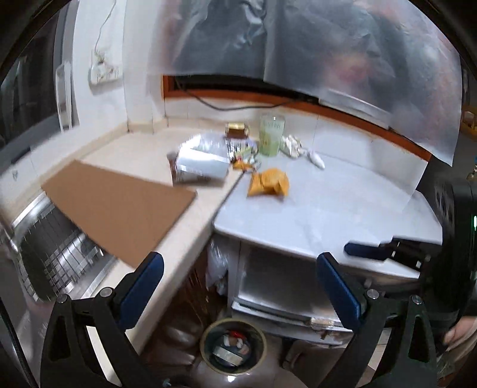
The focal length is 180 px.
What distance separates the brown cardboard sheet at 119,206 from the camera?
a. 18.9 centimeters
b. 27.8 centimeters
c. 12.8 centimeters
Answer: b.
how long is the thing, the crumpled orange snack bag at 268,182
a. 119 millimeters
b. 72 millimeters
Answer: b.
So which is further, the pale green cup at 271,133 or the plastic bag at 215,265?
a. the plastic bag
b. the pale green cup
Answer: b.
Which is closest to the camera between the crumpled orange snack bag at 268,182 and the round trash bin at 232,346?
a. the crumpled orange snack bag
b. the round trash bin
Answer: a.
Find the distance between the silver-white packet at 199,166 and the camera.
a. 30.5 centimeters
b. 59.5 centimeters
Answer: a.
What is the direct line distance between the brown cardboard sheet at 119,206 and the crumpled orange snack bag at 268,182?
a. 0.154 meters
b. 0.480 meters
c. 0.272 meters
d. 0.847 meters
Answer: c.
